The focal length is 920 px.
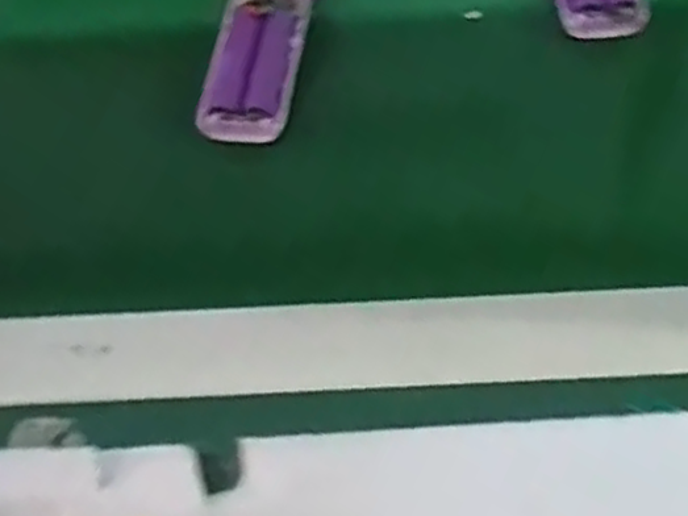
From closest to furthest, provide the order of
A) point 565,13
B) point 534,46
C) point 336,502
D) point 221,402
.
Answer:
point 336,502 → point 221,402 → point 565,13 → point 534,46

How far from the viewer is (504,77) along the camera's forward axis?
23.20 inches

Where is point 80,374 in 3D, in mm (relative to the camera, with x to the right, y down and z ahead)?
(-110, 48, 390)

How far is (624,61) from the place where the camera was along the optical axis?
577 mm

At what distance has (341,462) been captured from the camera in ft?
1.17

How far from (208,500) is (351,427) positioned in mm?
62

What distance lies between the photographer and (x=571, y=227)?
23.94 inches

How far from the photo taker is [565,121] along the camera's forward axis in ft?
1.95

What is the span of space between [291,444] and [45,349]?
0.380ft

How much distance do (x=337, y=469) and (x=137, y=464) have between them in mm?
78

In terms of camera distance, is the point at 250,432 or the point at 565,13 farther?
the point at 565,13

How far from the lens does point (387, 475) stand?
1.140 ft

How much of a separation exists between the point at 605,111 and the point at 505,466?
31.7 centimetres

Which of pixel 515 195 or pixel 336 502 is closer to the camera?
pixel 336 502

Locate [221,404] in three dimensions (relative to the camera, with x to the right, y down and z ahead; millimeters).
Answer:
(-49, 59, 379)

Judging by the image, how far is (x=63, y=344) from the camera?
39.8 centimetres

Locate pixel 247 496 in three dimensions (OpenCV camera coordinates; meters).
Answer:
(-0.036, 0.089, 0.352)

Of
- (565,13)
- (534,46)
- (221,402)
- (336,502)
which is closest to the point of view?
(336,502)

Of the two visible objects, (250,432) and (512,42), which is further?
(512,42)

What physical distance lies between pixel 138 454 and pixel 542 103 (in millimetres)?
355

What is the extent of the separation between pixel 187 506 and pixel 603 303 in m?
0.20

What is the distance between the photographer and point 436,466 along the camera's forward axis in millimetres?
347

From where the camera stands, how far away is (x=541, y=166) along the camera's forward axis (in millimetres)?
607
